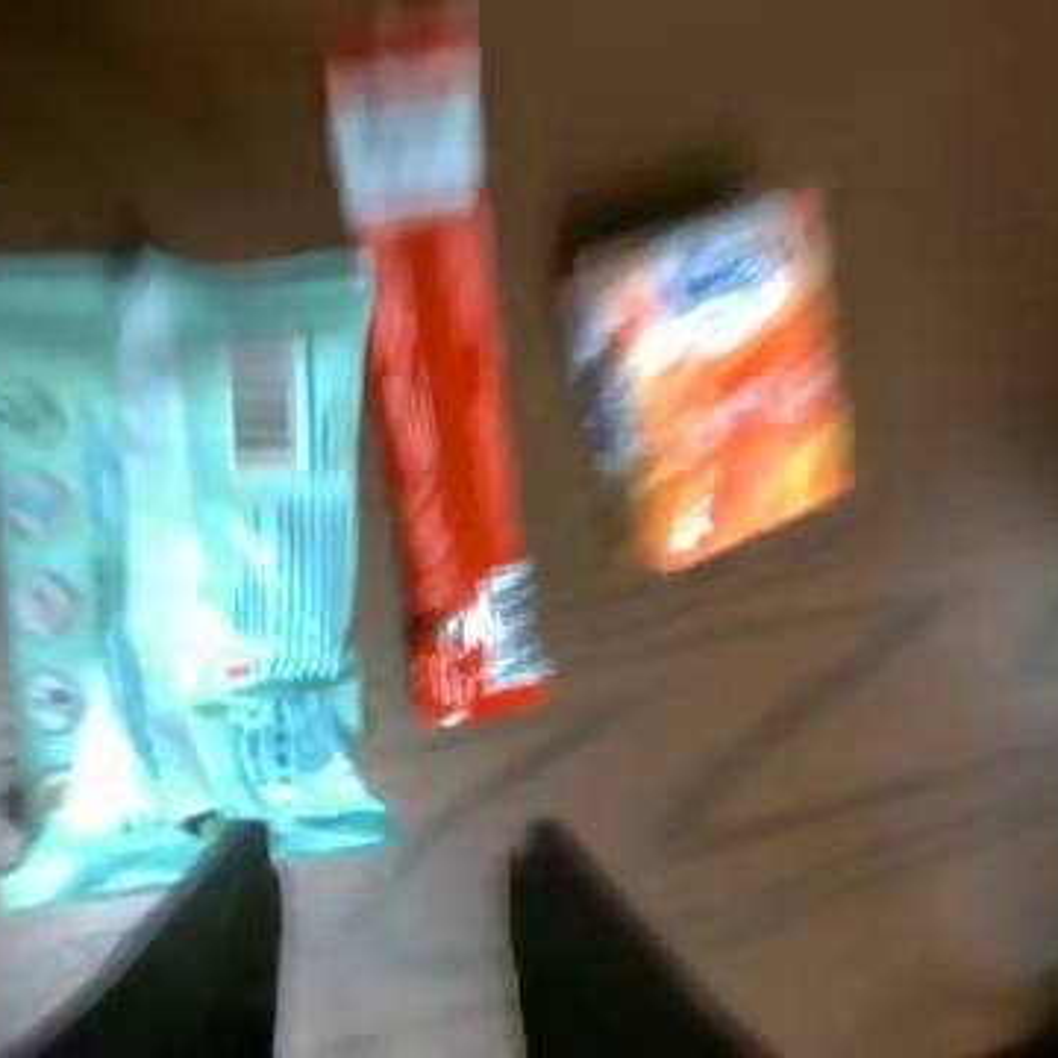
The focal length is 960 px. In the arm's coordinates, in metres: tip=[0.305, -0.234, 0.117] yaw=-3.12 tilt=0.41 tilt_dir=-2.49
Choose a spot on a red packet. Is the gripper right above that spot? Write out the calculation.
Red packet: at (407, 72)
Going straight down, the gripper lands at: (209, 584)
Offset right in the picture ≈ 0.048 m
Offset up in the picture ≈ 0.106 m
Picture right, in the arm's axes = (cos(yaw), sin(yaw)) = (cos(-3.12), sin(-3.12)) = (-1.000, -0.022)
Picture up, in the arm's axes = (-sin(yaw), cos(yaw)) = (0.022, -1.000)
Move = offset right × picture right + offset up × picture up = 0.048 × (-1.000, -0.022) + 0.106 × (0.022, -1.000) = (-0.046, -0.107) m
Target = tip + move = (0.305, -0.234) + (-0.046, -0.107) = (0.259, -0.341) m
Distance to move = √((-0.046)² + (-0.107)²) = 0.116 m
Lined up (within 0.02 m)? 0.116 ≥ 0.02, so no
